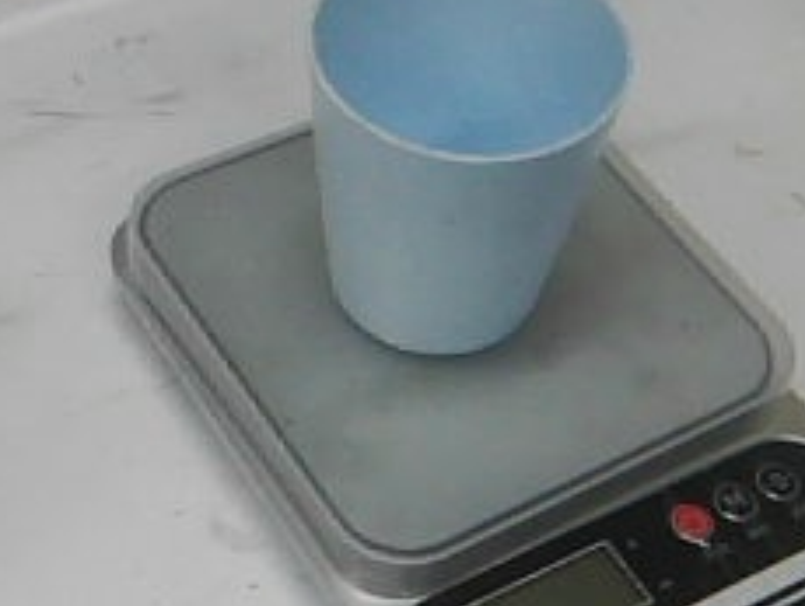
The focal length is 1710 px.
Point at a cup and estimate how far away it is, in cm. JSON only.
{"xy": [467, 61], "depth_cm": 43.5}
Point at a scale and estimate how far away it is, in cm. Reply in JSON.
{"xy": [575, 530], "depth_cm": 43.7}
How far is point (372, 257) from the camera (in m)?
0.416
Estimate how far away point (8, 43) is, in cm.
55.9
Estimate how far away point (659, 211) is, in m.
0.486
